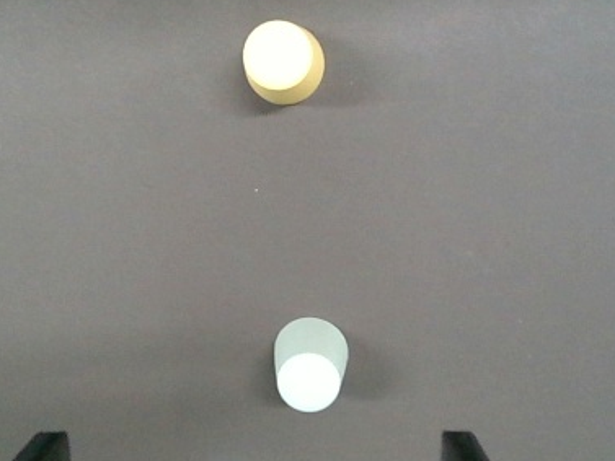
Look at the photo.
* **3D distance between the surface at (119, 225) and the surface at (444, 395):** 0.375m
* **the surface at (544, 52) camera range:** 0.596m
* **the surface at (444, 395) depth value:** 0.654m
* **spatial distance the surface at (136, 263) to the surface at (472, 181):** 0.346m
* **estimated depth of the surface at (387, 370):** 0.652m
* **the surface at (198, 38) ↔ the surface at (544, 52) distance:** 0.327m
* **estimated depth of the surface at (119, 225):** 0.637m
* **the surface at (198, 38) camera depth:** 0.605m
